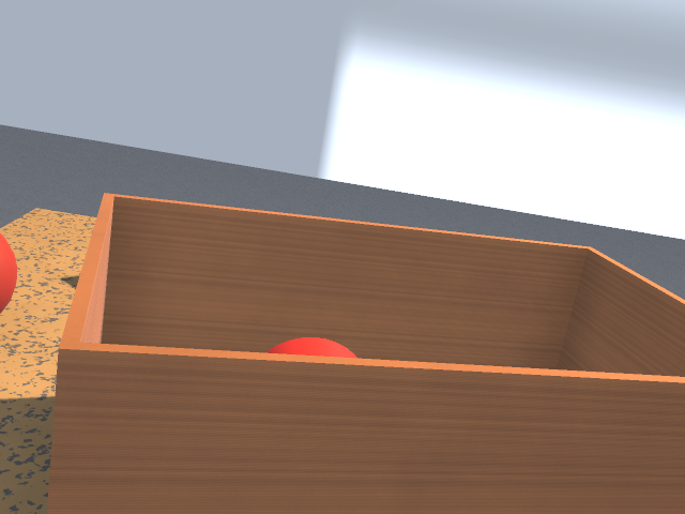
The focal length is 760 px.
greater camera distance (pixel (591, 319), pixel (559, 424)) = Pixel (591, 319).
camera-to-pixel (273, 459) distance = 254 mm.
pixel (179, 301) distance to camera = 434 mm.
